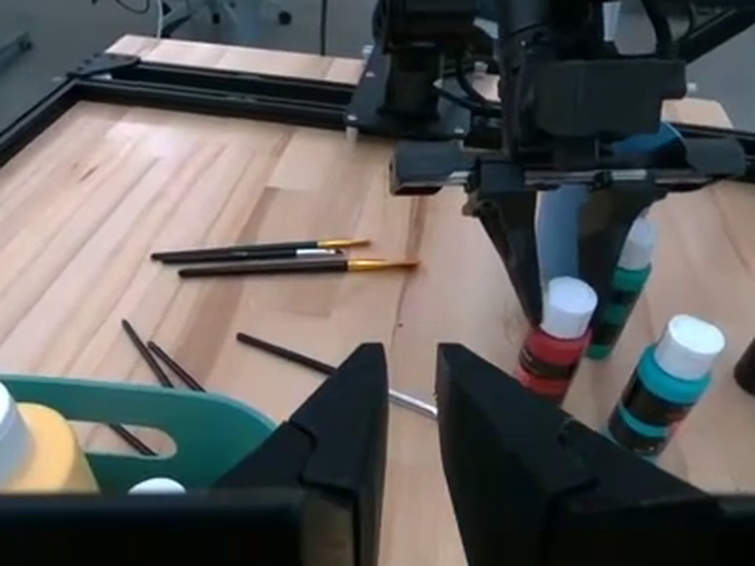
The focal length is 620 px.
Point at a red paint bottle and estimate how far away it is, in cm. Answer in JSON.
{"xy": [555, 342], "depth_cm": 33.8}
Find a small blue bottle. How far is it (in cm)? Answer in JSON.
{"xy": [670, 378], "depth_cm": 31.4}
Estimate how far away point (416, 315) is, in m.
0.446
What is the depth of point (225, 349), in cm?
41.6
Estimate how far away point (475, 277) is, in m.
0.480
